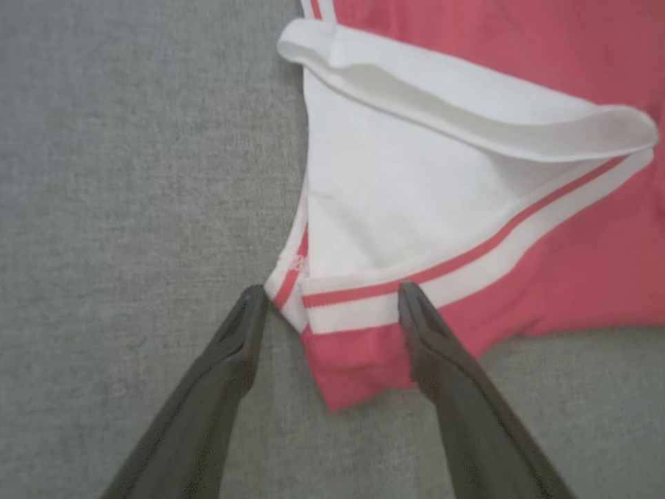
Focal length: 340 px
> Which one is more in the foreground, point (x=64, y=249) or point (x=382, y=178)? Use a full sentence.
Depth-wise, of point (x=64, y=249) and point (x=382, y=178), the nearer is point (x=64, y=249).
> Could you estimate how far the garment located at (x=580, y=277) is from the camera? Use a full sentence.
The garment located at (x=580, y=277) appears at a camera distance of 5.4 in.
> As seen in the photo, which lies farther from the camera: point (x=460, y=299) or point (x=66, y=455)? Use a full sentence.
Given point (x=460, y=299) and point (x=66, y=455), the farther one from the lens is point (x=460, y=299).
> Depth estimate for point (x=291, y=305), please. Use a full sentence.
The estimated depth of point (x=291, y=305) from the camera is 4.0 in.
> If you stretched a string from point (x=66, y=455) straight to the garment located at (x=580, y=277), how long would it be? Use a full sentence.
Between point (x=66, y=455) and the garment located at (x=580, y=277), the distance is 7.2 in.
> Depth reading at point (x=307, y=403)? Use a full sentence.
The depth at point (x=307, y=403) is 3.9 in.
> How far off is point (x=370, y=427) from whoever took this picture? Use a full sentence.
In camera coordinates, point (x=370, y=427) has a depth of 4.1 in.
